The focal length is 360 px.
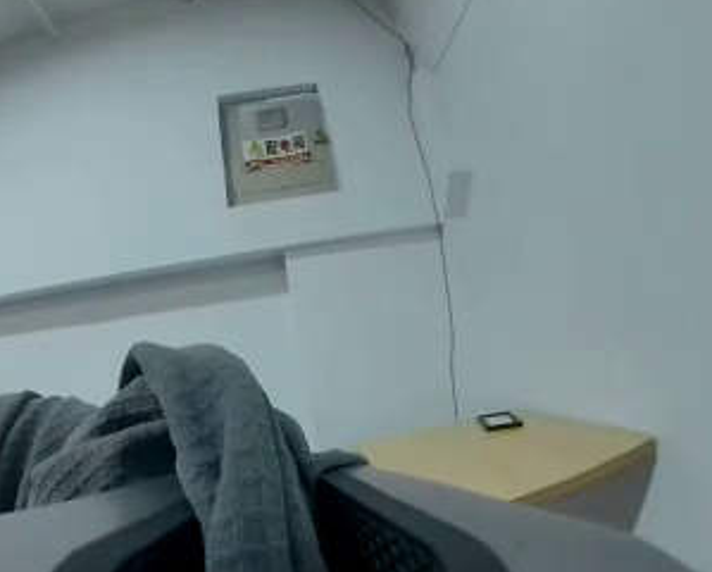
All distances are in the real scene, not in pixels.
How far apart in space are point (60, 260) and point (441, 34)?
1836 millimetres

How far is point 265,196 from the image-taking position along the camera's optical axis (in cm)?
139.2

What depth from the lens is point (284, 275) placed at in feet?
4.713

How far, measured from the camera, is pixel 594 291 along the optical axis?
879mm

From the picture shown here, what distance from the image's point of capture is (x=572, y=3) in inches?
27.90

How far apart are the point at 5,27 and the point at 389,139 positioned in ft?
7.392

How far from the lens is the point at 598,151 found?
78.8cm

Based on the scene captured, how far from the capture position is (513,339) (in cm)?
124.0

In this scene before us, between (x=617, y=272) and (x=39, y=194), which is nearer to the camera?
(x=617, y=272)

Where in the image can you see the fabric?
(232, 549)

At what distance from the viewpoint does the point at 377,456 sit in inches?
39.23

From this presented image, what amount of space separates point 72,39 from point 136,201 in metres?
1.175

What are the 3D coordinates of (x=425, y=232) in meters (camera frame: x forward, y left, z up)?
(1.484, -0.289, 0.221)

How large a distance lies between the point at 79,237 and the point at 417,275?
1.408 metres

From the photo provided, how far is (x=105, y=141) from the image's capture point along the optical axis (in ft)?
4.211

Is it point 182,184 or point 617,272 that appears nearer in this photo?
point 617,272

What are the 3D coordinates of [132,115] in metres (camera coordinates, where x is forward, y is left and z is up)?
(1.324, 0.990, 0.780)

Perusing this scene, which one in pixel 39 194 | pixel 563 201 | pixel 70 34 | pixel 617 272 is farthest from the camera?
pixel 70 34
